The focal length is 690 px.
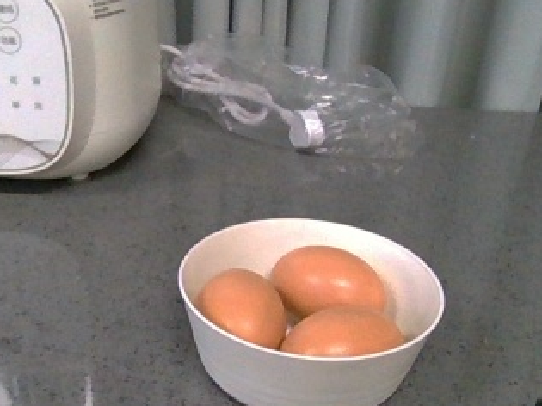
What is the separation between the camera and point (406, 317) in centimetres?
32.7

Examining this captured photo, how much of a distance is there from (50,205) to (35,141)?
1.84 inches

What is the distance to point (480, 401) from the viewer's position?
12.64 inches

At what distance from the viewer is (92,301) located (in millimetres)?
368

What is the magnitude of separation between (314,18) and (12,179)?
1.119ft

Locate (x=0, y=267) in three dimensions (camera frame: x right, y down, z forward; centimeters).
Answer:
(-16.1, 3.8, 39.1)

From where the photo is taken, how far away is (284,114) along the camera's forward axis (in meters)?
0.616

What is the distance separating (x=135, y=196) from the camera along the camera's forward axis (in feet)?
1.609

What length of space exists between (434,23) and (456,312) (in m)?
0.401

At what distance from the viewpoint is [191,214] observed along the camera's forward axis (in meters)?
0.474

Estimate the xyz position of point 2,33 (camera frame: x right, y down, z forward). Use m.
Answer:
(-0.169, -0.107, 0.423)

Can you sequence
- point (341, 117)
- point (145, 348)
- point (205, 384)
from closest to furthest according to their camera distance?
point (205, 384)
point (145, 348)
point (341, 117)

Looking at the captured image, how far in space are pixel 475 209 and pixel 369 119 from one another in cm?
12.7

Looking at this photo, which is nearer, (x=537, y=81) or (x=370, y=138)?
(x=370, y=138)

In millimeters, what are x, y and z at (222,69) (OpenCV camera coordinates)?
(-48, -128, 675)

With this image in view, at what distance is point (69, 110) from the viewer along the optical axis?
0.443 metres

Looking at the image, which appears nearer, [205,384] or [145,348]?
[205,384]

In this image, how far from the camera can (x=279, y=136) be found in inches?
24.12

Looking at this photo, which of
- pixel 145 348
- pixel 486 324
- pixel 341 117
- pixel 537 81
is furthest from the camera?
pixel 537 81

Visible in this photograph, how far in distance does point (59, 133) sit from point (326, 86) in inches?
9.80

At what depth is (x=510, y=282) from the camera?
423 mm

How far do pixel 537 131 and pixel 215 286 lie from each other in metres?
0.466

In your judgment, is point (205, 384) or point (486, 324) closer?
point (205, 384)
